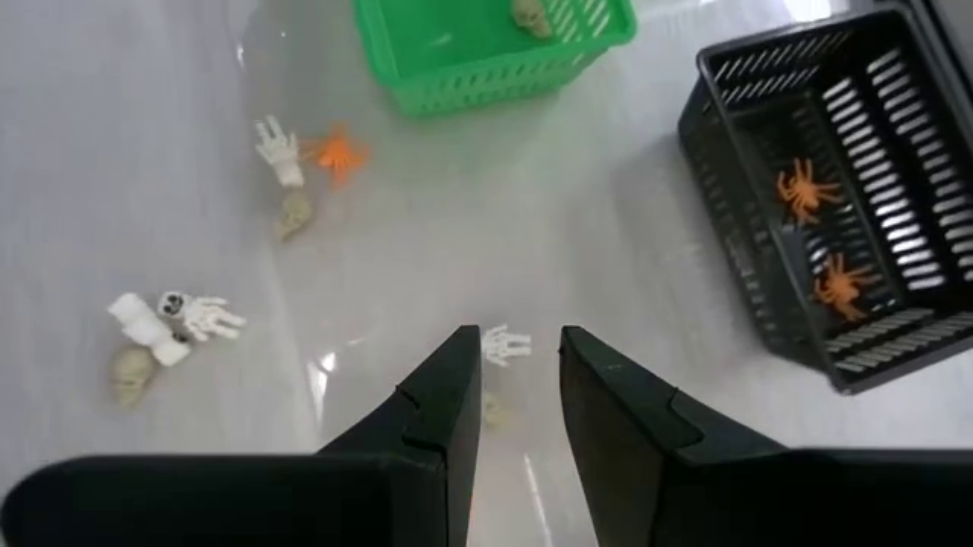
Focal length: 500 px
> To drag the orange spider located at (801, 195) away from the centre of the photo, which way should it be pulled, left or right?
Right
> In the camera's view, would moving the gripper a little to the right bring it sideways nearer to the orange spider?
Yes
